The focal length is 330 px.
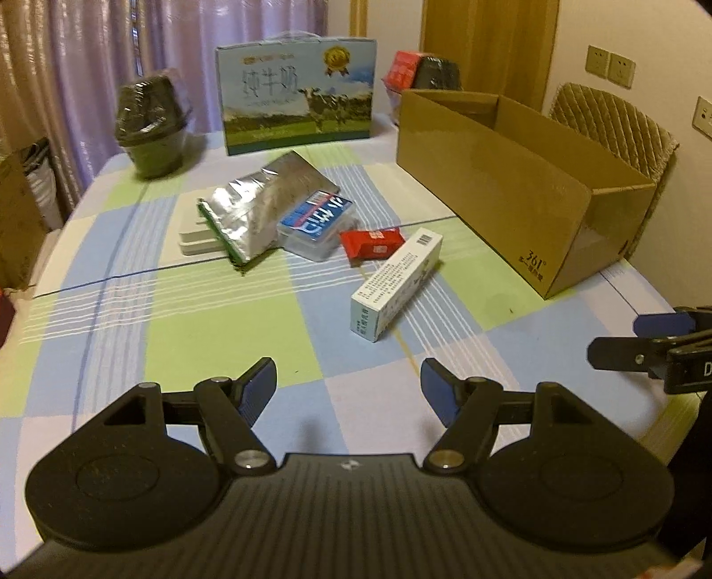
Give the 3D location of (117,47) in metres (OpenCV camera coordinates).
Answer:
(-0.965, -0.978, 0.851)

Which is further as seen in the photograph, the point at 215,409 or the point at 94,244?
the point at 94,244

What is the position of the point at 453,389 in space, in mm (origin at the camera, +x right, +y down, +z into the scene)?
(34, 34, 101)

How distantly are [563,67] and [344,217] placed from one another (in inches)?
38.58

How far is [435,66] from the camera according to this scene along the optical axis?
503 mm

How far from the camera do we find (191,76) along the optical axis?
3.679ft

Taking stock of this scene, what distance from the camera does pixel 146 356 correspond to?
0.805ft

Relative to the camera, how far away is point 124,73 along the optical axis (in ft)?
3.09

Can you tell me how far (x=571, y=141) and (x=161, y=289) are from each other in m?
0.58

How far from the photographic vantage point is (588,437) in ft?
0.18

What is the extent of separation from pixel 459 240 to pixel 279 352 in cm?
24.6

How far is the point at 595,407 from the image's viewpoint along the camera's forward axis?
0.21m

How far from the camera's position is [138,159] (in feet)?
1.45

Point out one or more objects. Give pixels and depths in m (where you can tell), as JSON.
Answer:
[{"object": "milk gift carton", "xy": [296, 96], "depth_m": 0.502}, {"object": "dark wrapped tub", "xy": [154, 129], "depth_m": 0.410}, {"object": "blue label", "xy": [317, 224], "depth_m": 0.340}, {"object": "long white carton", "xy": [397, 285], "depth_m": 0.263}, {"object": "quilted chair", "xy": [623, 129]}, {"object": "small red packet", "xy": [373, 244], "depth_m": 0.335}]

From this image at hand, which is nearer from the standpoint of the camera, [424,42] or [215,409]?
[215,409]

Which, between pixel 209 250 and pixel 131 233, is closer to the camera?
pixel 209 250

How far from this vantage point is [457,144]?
0.37 metres

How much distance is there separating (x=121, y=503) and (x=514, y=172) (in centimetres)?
36.5
